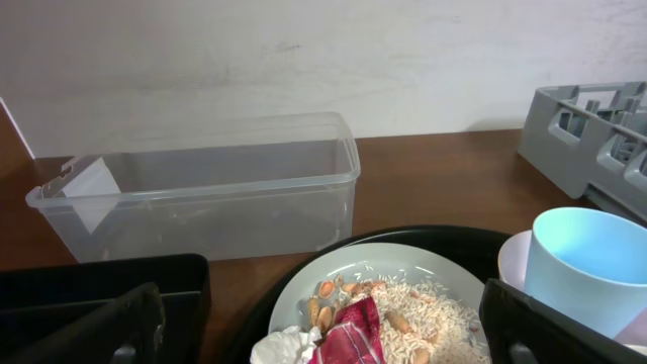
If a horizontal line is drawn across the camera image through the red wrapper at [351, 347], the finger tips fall above it.
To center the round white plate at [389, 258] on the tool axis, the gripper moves 6 cm right and 14 cm down.
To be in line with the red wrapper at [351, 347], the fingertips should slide 2 cm right.
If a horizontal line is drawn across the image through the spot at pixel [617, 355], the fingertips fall above it.
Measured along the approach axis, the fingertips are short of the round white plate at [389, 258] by 19 cm.
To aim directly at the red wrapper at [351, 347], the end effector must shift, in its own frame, down.
